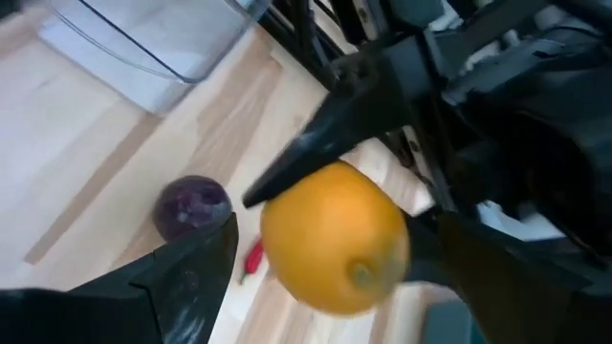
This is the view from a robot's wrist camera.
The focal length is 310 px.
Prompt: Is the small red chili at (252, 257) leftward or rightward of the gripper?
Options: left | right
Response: left

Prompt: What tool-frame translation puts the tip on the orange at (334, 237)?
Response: left 0.3 centimeters / down 0.0 centimeters / back 0.7 centimeters

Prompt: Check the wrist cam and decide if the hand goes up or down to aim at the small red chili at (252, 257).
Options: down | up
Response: down

